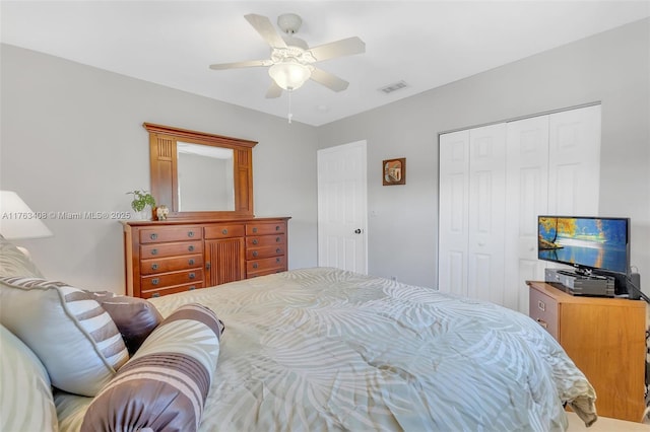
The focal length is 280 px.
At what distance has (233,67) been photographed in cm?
198

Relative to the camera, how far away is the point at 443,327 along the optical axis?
1.16 meters

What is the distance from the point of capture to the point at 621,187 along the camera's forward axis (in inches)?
81.7

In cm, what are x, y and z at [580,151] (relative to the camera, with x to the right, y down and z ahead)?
(206, -52, 227)

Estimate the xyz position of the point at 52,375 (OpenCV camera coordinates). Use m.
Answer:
(-0.68, 0.40, 0.70)

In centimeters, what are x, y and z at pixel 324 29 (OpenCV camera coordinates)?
(0, -137, 207)

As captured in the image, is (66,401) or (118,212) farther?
(118,212)

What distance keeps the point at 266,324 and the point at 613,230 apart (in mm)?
2148

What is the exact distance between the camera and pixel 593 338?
1729 millimetres

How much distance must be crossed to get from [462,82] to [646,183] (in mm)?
1693

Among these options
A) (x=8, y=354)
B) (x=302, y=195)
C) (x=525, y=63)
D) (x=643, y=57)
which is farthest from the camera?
(x=302, y=195)

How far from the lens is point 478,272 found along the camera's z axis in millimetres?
2873

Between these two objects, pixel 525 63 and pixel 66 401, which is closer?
pixel 66 401

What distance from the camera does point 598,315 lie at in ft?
5.63

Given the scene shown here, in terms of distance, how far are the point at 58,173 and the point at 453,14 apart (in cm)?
343

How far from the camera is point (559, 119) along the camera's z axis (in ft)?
7.78

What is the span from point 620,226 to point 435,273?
5.53 feet

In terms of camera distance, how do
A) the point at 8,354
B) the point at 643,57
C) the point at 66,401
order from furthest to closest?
the point at 643,57, the point at 66,401, the point at 8,354

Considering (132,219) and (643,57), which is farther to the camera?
(132,219)

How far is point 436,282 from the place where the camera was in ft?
10.5

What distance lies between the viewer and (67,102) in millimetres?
2510

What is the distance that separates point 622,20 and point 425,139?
165cm

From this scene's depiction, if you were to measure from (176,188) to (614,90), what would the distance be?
13.1 feet
